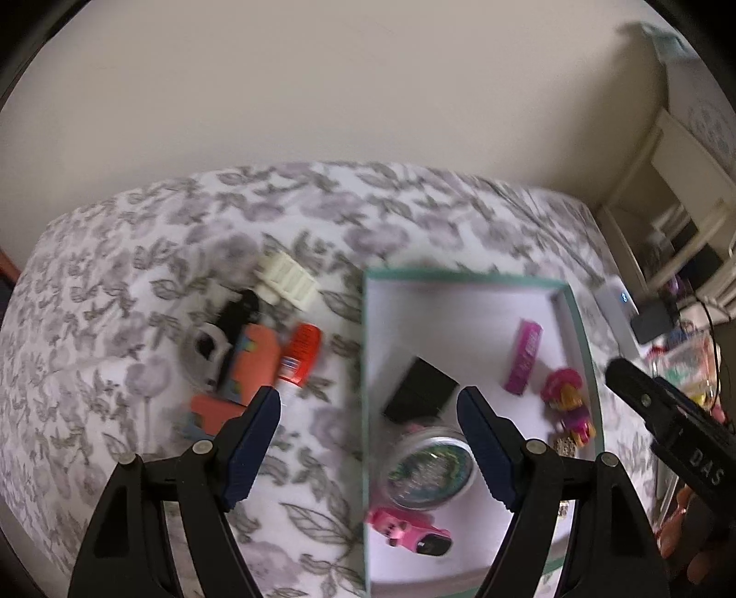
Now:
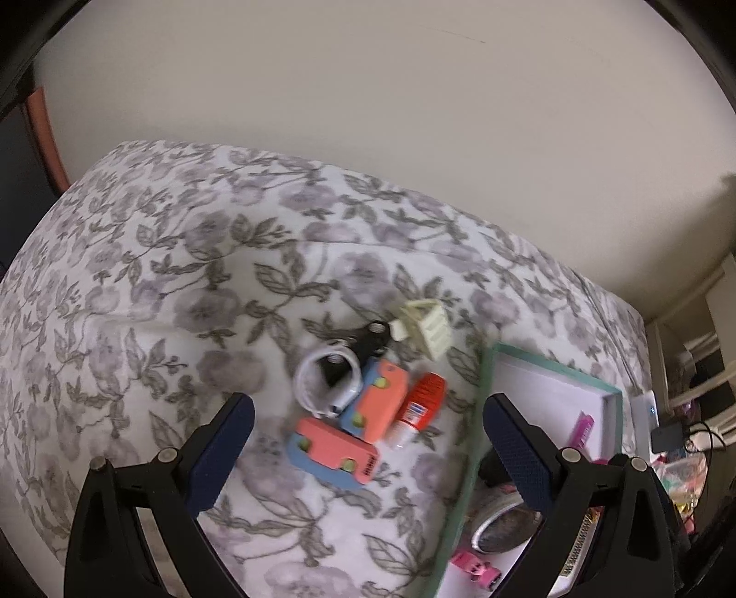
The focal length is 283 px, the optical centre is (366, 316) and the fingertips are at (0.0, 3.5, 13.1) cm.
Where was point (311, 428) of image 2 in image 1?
[201, 404]
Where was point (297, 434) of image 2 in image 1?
[193, 414]
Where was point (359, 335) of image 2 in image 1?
[222, 309]
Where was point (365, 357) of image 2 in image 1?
[236, 327]
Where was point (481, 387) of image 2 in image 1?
[364, 322]
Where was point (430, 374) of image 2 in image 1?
[300, 324]
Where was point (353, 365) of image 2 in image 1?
[213, 337]
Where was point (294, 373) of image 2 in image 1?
[189, 362]
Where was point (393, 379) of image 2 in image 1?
[260, 340]
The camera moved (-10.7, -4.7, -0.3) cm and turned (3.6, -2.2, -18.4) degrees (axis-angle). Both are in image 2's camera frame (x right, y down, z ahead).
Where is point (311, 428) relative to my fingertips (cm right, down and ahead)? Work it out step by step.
In image 1: (201, 404)
Lens distortion: too large to triangulate
Depth: about 20.3 cm
Right of the camera: about -4.2 cm
Down from the camera: about 8.6 cm
From the fingertips = (right, down, depth) - fingertips = (-4.2, 8.6, 20.3) - (0.0, 3.5, 13.1) = (-4.2, 5.1, 7.2) cm
If I closed now, would that point be between the fingertips? no
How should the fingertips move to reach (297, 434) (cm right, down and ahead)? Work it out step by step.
In image 1: (193, 414)
Lens distortion: too large to triangulate
Depth: about 20.1 cm
Right of the camera: about -5.4 cm
Down from the camera: about 9.2 cm
From the fingertips = (right, down, depth) - fingertips = (-5.4, 9.2, 20.1) - (0.0, 3.5, 13.1) = (-5.4, 5.7, 7.0) cm
If I closed now, would that point be between the fingertips? no
